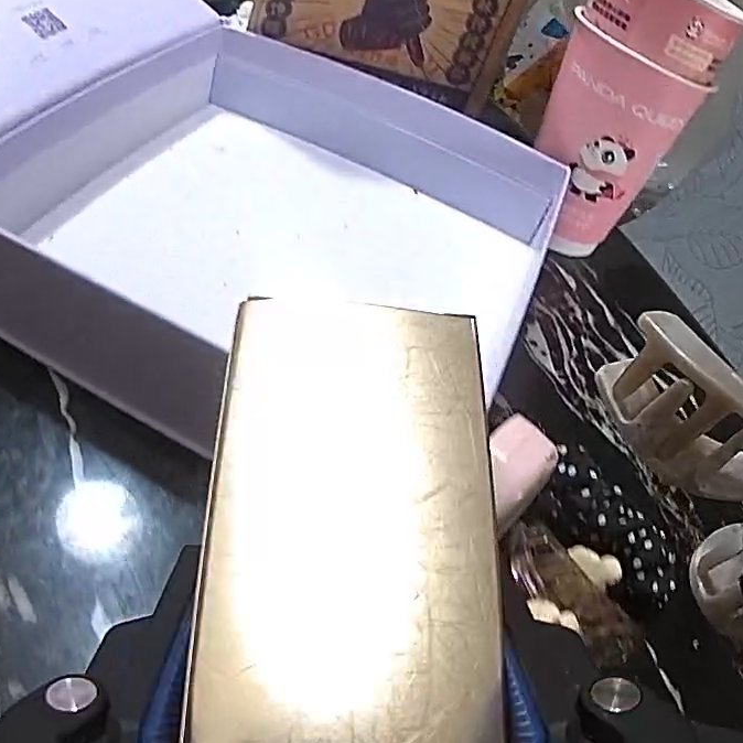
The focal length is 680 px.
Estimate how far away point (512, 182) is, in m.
0.349
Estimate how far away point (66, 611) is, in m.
0.193
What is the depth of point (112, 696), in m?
0.078
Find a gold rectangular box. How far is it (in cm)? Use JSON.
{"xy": [341, 735], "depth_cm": 8.0}
